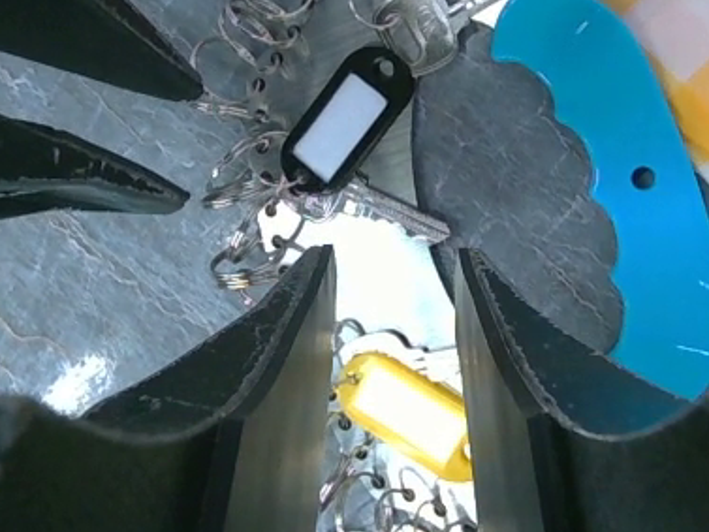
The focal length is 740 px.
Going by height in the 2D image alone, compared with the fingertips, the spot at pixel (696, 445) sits lower.
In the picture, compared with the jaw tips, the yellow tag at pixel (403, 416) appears lower.
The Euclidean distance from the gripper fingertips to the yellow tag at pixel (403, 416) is 3.0 in.
